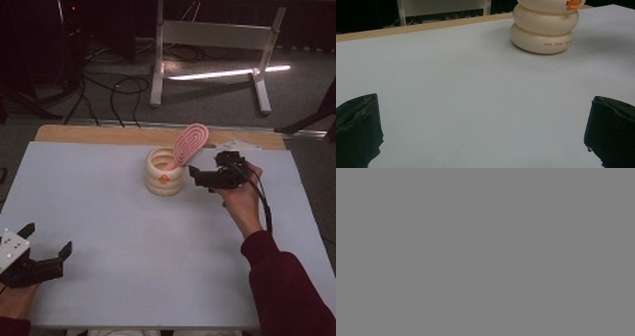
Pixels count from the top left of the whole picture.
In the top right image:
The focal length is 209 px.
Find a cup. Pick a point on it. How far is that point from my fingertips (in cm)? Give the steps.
Where the fingertips would meet: at (481, 109), depth: about 11.4 cm
Cup: at (549, 23), depth: about 30.5 cm
Ahead = object depth - fingertip depth = 30.5 - 11.4 = 19.1 cm
Right of the fingertips: about 11.7 cm
Down from the fingertips: about -11.3 cm
Total distance = sqrt(ahead^2 + right^2 + down^2) = sqrt(19.1^2 + 11.7^2 + (-11.3)^2) = 25.1 cm
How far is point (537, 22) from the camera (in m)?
0.309
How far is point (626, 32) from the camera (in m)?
0.427
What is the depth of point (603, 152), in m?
0.081
